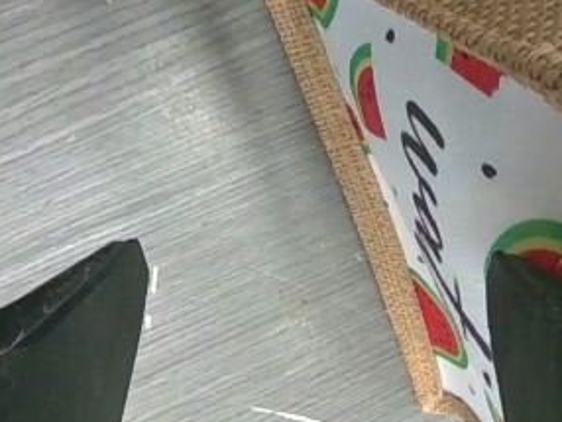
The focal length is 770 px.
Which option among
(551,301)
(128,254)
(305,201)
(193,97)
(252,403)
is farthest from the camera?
(252,403)

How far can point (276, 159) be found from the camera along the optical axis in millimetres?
253

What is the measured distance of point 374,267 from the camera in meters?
0.283

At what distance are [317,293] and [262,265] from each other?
0.027 m

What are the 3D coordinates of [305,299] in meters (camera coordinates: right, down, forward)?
(0.009, 0.032, 0.285)

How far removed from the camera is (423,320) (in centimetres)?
29.8

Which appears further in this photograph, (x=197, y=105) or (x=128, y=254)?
(x=197, y=105)

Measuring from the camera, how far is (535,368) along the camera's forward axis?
0.116m

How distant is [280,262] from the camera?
273 mm

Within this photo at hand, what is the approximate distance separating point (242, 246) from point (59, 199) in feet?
0.206

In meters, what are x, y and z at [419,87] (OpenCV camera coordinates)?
(0.031, -0.027, 0.167)

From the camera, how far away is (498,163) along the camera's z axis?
0.482 ft

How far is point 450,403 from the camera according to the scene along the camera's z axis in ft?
1.055

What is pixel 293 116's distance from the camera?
0.813 feet

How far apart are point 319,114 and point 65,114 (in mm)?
77

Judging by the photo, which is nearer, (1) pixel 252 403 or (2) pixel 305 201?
(2) pixel 305 201

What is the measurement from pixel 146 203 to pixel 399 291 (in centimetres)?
10.3

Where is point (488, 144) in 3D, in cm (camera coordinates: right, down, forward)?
(4.0, -1.3, 14.7)

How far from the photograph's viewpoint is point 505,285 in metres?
0.133

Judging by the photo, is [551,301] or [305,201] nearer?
[551,301]

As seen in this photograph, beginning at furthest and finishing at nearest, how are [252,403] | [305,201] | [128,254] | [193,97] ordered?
[252,403] > [305,201] > [193,97] > [128,254]

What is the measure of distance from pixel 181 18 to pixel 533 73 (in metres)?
0.135

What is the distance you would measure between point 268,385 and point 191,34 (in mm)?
142
